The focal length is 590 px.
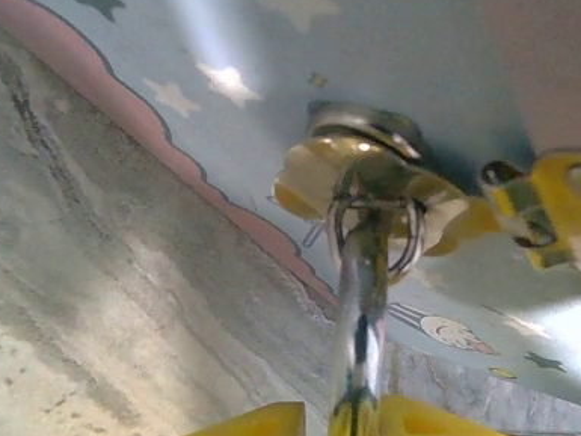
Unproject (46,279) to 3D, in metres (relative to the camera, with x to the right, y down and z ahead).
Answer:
(-0.033, 0.008, 0.082)

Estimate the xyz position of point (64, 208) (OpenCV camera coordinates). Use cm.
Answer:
(-3.1, -0.1, 8.2)

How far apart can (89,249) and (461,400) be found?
120 millimetres

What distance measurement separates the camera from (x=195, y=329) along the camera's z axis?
10.5 cm

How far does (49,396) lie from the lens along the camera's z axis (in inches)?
3.36

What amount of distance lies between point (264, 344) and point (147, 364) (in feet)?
0.10

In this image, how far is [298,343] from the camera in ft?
0.42

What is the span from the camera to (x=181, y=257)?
10.0 cm

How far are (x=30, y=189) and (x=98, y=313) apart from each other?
0.02m

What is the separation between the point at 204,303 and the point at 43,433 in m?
0.03

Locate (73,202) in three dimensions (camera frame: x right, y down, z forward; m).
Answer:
(-0.030, -0.002, 0.083)

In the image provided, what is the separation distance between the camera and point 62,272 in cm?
8.4

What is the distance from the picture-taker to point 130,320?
0.308 ft

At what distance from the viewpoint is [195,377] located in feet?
0.35

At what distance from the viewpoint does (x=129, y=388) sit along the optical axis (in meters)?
0.10

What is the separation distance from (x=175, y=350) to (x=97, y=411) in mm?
16

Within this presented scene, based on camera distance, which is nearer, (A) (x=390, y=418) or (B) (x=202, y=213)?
(A) (x=390, y=418)

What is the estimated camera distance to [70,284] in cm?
8.5
